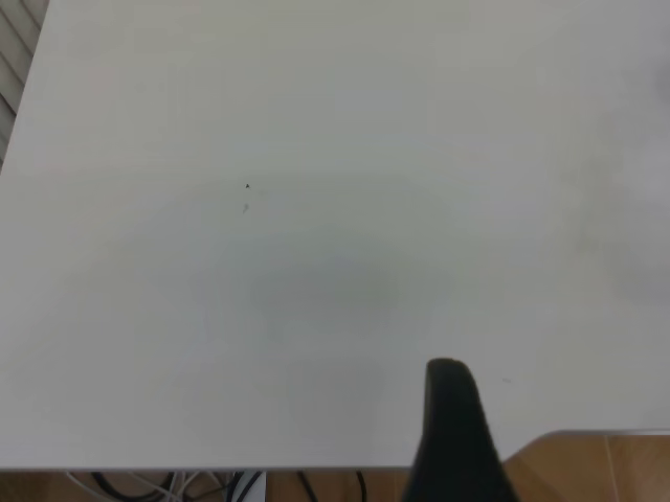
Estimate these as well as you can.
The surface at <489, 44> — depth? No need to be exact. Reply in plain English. The surface at <489, 44> is at a depth of 25in.
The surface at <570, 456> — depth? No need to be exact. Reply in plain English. The surface at <570, 456> is at a depth of 60in.
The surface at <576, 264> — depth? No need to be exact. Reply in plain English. The surface at <576, 264> is at a depth of 20in.
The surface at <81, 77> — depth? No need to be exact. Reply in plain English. The surface at <81, 77> is at a depth of 25in.
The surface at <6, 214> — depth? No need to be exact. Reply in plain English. The surface at <6, 214> is at a depth of 22in.
